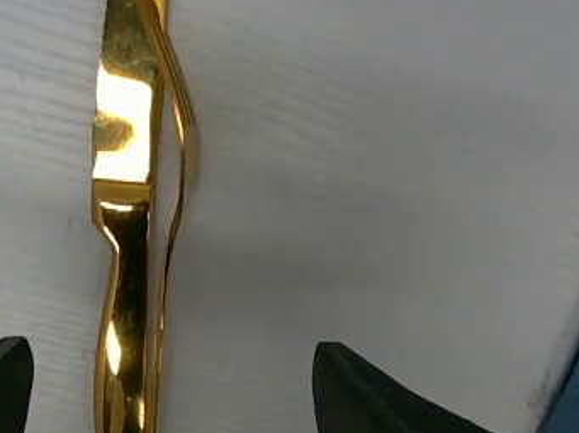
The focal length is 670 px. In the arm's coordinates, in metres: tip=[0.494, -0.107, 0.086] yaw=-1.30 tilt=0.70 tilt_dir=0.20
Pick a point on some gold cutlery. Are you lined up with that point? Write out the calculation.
Gold cutlery: pixel (128, 233)
Spot straight below the gripper: (169, 295)
Gap right in the picture ≈ -0.012 m
Gap up in the picture ≈ 0.020 m
Picture right, in the arm's axes = (cos(yaw), sin(yaw)) = (cos(-1.30), sin(-1.30)) = (0.267, -0.964)
Picture up, in the arm's axes = (-sin(yaw), cos(yaw)) = (0.964, 0.267)
Move = gap right × picture right + gap up × picture up = -0.012 × (0.267, -0.964) + 0.020 × (0.964, 0.267) = (0.016, 0.017) m
Goal = tip + move = (0.494, -0.107) + (0.016, 0.017) = (0.510, -0.090) m
Length of the move = √(0.016² + 0.017²) = 0.023 m
Lined up (within 0.02 m)? 0.023 ≥ 0.02, so no
